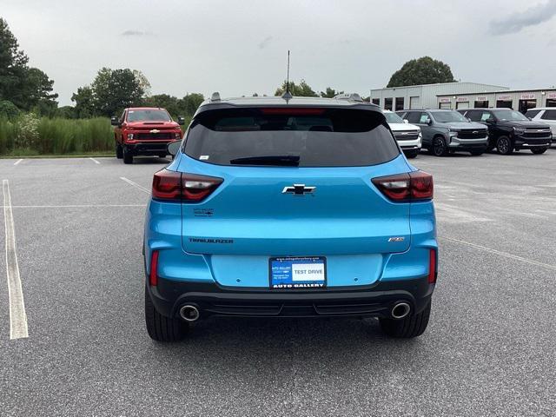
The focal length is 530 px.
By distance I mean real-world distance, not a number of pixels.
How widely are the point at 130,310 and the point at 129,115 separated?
16740 millimetres

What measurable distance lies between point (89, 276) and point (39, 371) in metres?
2.11

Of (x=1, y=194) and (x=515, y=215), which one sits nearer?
(x=515, y=215)

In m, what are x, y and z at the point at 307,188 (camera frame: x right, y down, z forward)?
(0.17, -0.11, 3.08)

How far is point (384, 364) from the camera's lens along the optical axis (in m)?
3.49

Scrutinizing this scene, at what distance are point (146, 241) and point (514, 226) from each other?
649 cm

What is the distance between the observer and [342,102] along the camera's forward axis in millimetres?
3590

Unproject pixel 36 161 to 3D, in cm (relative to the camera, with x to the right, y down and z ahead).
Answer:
(-981, -193, 2148)

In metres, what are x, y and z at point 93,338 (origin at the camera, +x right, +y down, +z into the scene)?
(-1.35, 0.95, 3.86)

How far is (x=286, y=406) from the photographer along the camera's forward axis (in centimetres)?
295

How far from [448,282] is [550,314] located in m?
1.03

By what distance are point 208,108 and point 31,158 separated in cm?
2227

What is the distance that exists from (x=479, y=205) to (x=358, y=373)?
7521 mm

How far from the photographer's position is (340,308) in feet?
10.3

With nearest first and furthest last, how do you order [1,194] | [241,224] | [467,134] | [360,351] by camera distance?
[241,224], [360,351], [1,194], [467,134]

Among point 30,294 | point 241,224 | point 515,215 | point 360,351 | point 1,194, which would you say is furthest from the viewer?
point 1,194

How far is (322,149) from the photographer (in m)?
3.26

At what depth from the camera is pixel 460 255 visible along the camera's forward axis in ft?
20.7

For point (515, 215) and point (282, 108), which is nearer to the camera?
point (282, 108)

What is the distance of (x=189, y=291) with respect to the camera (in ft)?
10.2

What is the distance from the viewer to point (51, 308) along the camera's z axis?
14.7 feet

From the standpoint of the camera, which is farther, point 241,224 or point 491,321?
point 491,321

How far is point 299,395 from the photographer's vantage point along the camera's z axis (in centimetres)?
307
